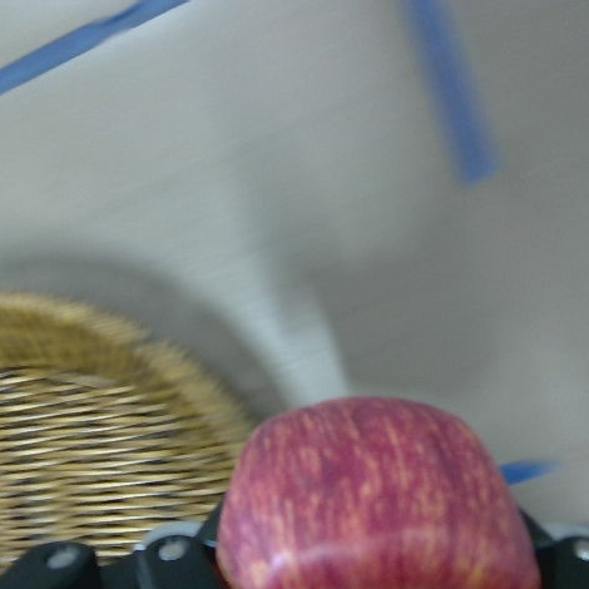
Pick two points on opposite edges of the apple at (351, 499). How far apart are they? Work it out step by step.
Physical span ≈ 5.5 cm
Opposite edges: (226, 499), (513, 499)
Apparent span = 513 - 226 = 287 px
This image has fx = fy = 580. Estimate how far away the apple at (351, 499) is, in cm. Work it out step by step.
Depth = focal length * physical span / apparent span = 580 * 5.5 / 287 = 11.1 cm
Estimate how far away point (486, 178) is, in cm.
23.8
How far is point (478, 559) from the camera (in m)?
0.095
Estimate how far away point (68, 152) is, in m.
0.250
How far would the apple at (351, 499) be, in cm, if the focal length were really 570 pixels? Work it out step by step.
Depth = focal length * physical span / apparent span = 570 * 5.5 / 287 = 10.9 cm
